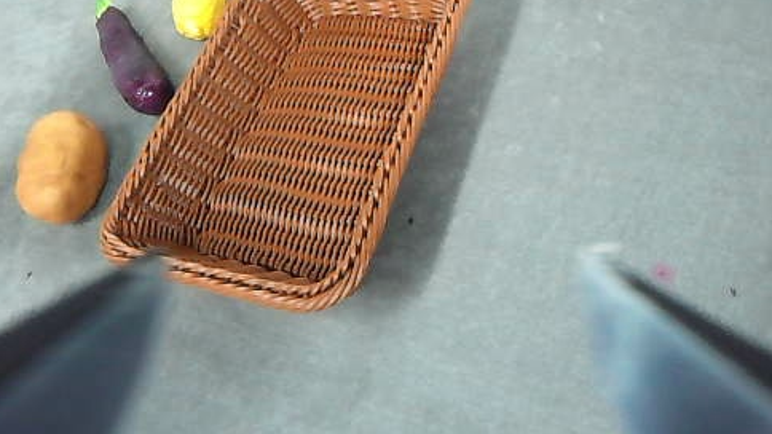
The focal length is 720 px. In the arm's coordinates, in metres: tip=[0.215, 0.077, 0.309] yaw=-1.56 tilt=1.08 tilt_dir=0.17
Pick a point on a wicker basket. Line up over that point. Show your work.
Wicker basket: pixel (260, 185)
Going straight down, the gripper lands: below the picture
Gap right in the picture ≈ -0.175 m
Gap up in the picture ≈ 0.243 m
Picture right, in the arm's axes = (cos(yaw), sin(yaw)) = (cos(-1.56), sin(-1.56)) = (0.011, -1.000)
Picture up, in the arm's axes = (-sin(yaw), cos(yaw)) = (1.000, 0.011)
Move = gap right · picture right + gap up · picture up = -0.175 · (0.011, -1.000) + 0.243 · (1.000, 0.011) = (0.241, 0.178) m
New position = tip + move = (0.215, 0.077) + (0.241, 0.178) = (0.456, 0.255) m
Length of the move = √(0.241² + 0.178²) = 0.300 m
Lined up before the move (within 0.02 m)? 0.300 ≥ 0.02, so no
